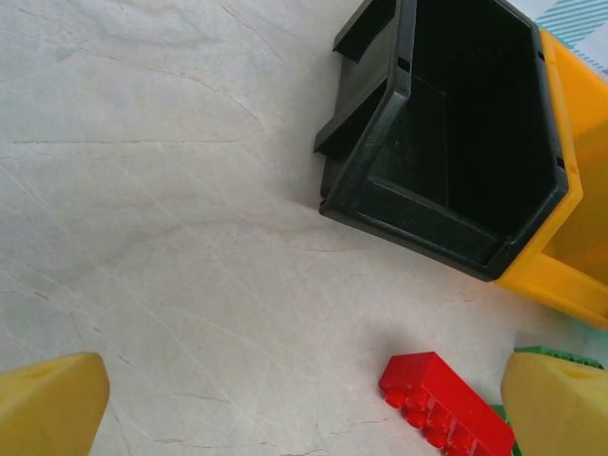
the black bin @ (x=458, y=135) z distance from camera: 29.4 centimetres
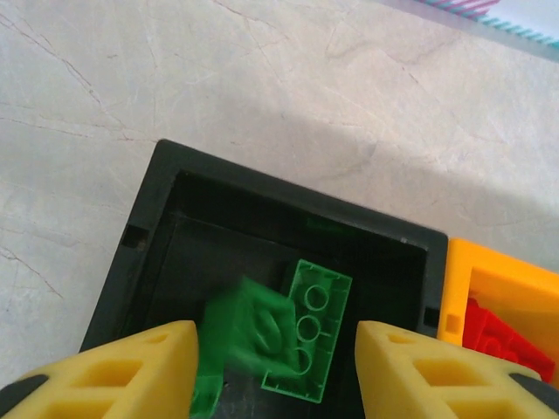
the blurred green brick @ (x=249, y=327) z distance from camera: 15.0 centimetres
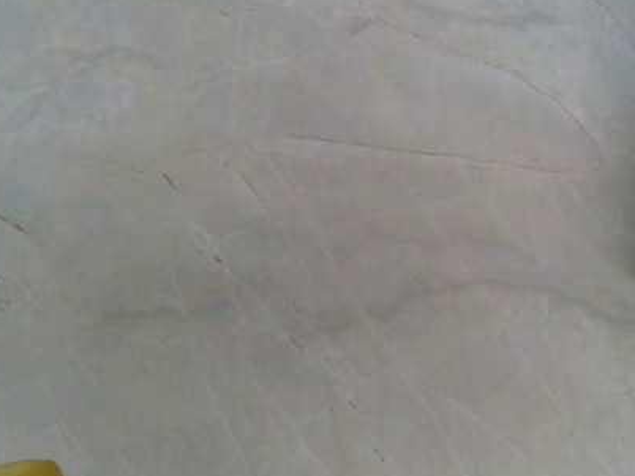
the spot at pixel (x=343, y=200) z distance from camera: 19.5 centimetres
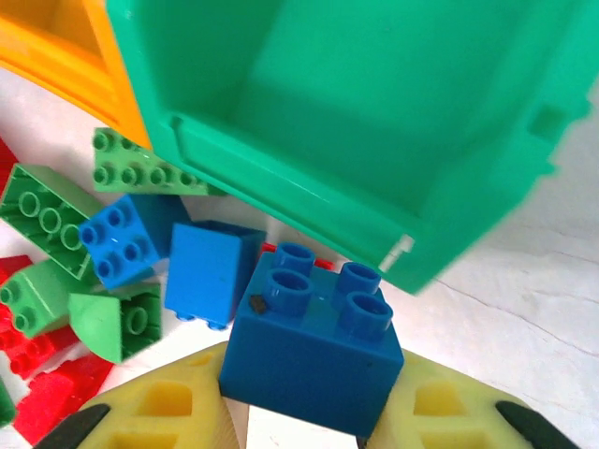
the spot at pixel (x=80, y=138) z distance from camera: 20.5 centimetres
